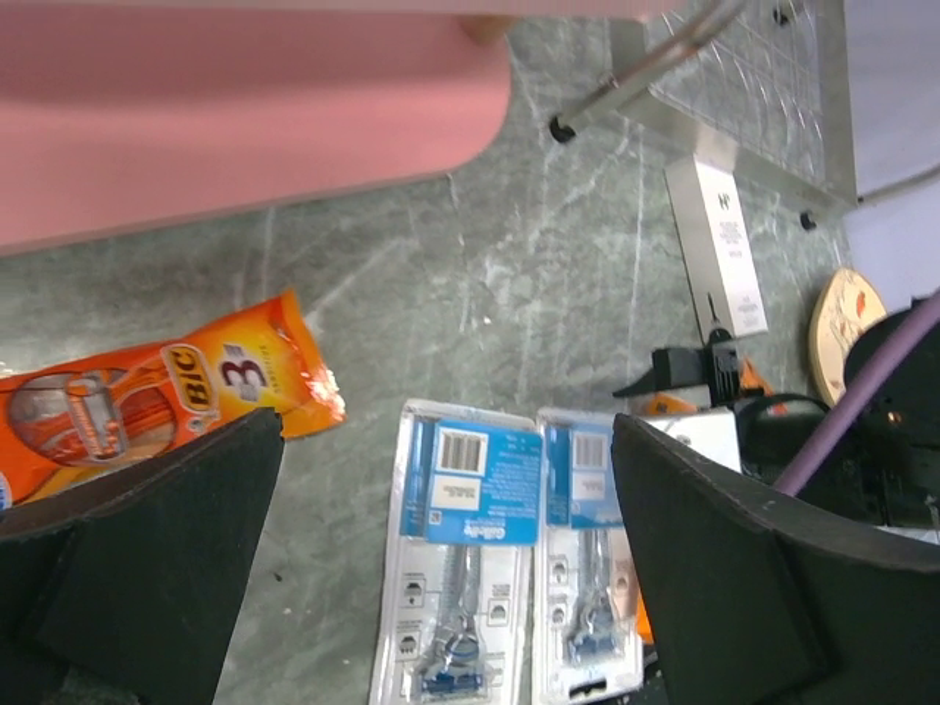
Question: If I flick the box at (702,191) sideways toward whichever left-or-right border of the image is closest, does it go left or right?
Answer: Right

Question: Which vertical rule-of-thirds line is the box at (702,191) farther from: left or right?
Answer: Left

